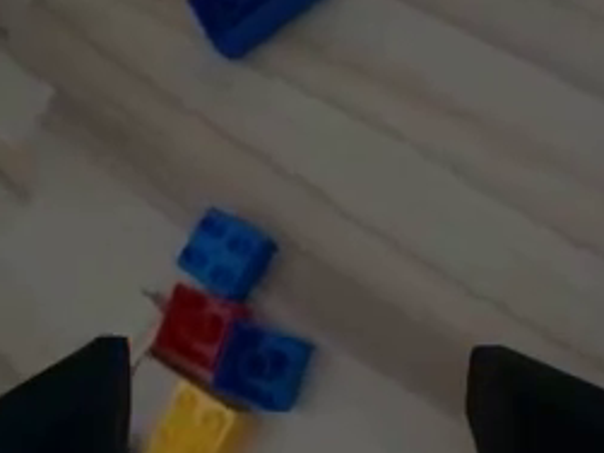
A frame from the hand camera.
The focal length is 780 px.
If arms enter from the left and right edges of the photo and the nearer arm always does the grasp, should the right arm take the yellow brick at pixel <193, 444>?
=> no
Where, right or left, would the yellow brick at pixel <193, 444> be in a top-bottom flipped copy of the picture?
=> left
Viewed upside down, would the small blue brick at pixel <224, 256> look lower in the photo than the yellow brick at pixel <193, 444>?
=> yes
